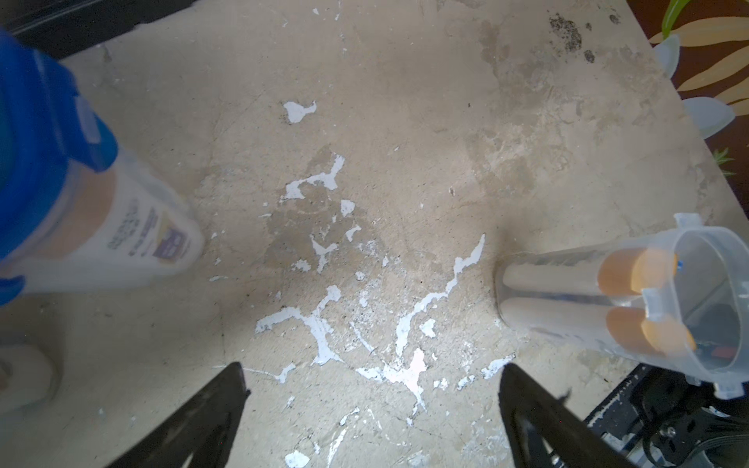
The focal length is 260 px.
> how far forward along the gripper's pointing direction is the lidded tumbler seen at (x=93, y=218) relative to the finger tips
[centimeters]
3.0 cm
> To grab the lidded tumbler seen at (x=93, y=218), do I steer left or right?
Left
> Tell me whether the lidded tumbler seen at (x=93, y=218) is above or below the gripper axis in the wrist view, and how far. [centimeters]
Up 4.6 cm
